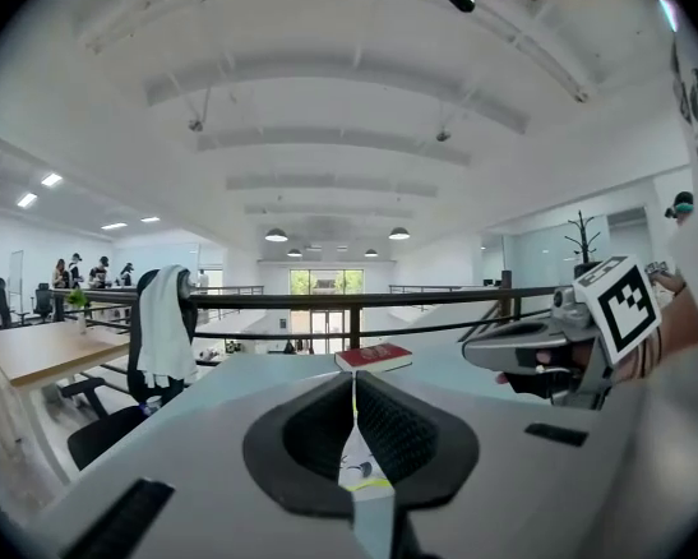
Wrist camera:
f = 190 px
Q: Estimate how far from the lens the spot at 340,116 is.
A: 2.65 m
Q: Estimate how far from the lens the spot at 281,189 is.
A: 4.54 m
Q: Estimate how far from the lens the spot at 297,370 is.
A: 0.68 m
